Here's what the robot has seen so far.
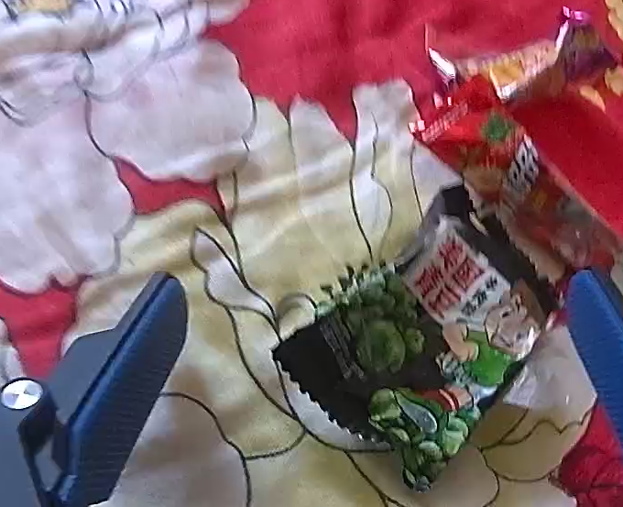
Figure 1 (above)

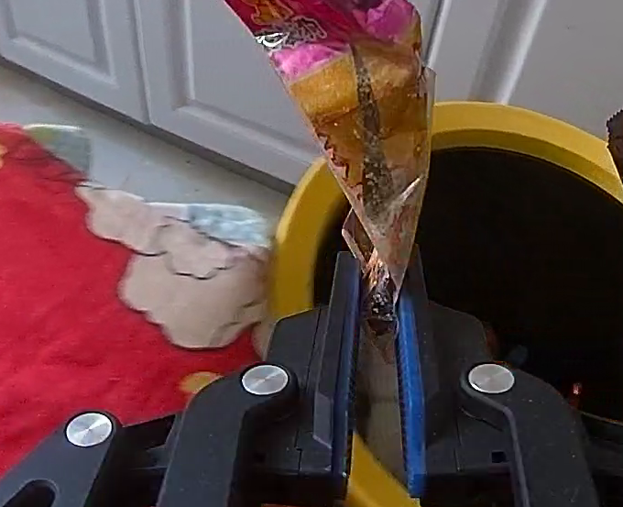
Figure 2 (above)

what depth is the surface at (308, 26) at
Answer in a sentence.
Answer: The surface at (308, 26) appears at a camera distance of 0.089 meters.
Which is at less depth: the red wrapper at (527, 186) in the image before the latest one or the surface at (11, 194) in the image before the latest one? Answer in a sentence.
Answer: In the depth comparison of the red wrapper at (527, 186) in the image before the latest one and the surface at (11, 194) in the image before the latest one, the closer one is the surface at (11, 194) in the image before the latest one.
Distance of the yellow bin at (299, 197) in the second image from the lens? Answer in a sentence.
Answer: Relative to the camera, the yellow bin at (299, 197) in the second image sits at a depth of 0.259 meters.
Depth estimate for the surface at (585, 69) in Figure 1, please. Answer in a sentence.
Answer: In camera coordinates, the surface at (585, 69) in Figure 1 has a depth of 0.205 meters.
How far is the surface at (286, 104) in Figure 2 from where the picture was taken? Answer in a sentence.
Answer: The camera sees the surface at (286, 104) in Figure 2 at a depth of 0.690 meters.
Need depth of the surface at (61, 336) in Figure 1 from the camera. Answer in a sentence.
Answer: Looking through the camera, the surface at (61, 336) in Figure 1 is about 0.119 meters away.
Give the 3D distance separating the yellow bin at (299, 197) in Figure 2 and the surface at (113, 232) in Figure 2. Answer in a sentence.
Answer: The Euclidean distance from the yellow bin at (299, 197) in Figure 2 to the surface at (113, 232) in Figure 2 measures 0.091 meters.
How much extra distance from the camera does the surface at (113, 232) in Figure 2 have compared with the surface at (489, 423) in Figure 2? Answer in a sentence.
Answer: Behind the surface at (489, 423) in Figure 2, at a greater camera distance, sits the surface at (113, 232) in Figure 2, by 0.123 meters.
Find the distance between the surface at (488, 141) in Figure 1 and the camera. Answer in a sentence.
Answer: Relative to the camera, the surface at (488, 141) in Figure 1 sits at a depth of 0.160 meters.
